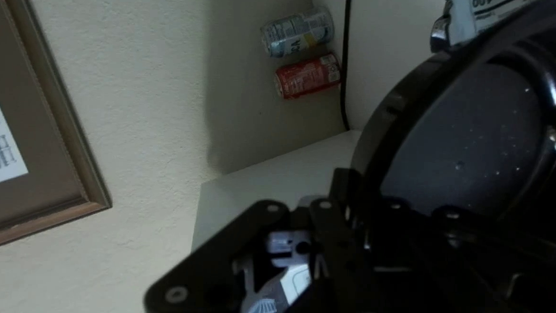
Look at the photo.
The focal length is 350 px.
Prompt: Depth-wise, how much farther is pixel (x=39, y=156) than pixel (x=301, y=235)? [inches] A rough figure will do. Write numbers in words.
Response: Nineteen inches.

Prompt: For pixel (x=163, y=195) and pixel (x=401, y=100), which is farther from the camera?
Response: Pixel (x=163, y=195).

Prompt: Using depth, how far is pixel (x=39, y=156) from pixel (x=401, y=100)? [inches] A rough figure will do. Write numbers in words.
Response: Twenty-six inches.

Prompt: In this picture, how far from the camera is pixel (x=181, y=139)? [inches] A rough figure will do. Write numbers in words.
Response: Twenty-five inches.

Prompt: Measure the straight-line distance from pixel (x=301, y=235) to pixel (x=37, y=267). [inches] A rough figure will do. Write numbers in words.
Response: Twenty-eight inches.

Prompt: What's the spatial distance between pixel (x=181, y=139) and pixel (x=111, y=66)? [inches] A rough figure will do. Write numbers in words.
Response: Seven inches.

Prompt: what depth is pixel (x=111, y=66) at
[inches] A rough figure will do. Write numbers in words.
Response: Twenty-four inches.

